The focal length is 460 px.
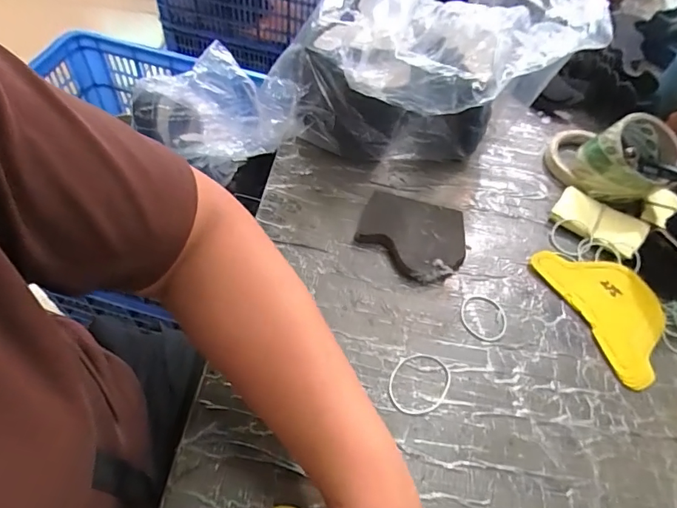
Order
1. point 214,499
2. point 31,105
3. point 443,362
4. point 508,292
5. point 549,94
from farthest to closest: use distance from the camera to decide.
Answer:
point 549,94
point 508,292
point 443,362
point 214,499
point 31,105

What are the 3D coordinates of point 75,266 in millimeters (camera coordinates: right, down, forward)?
(-141, 7, 247)

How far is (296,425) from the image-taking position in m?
0.27

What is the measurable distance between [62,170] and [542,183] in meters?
0.50

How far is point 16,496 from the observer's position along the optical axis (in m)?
0.20

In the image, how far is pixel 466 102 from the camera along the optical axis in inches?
13.59

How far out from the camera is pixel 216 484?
13.42 inches

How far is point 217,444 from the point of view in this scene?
0.35 meters

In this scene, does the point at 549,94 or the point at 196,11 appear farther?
the point at 196,11

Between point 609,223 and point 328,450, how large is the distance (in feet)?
1.38

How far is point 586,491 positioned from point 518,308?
162 millimetres

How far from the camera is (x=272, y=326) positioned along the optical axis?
28.4cm

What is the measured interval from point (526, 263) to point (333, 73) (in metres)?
0.28

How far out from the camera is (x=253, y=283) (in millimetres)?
294

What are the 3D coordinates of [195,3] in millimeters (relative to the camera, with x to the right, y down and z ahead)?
(-419, -735, 1355)

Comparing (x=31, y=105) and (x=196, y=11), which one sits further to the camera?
(x=196, y=11)

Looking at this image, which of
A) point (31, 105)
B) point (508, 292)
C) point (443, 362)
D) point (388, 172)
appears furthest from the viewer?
point (388, 172)

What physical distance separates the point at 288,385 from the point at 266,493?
4.77 inches

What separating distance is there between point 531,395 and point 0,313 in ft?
1.28

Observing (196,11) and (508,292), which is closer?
(508,292)

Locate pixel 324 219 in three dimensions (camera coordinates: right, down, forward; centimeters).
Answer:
(-1.5, -3.7, 49.2)

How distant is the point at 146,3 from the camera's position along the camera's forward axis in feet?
7.45

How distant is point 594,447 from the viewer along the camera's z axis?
389mm
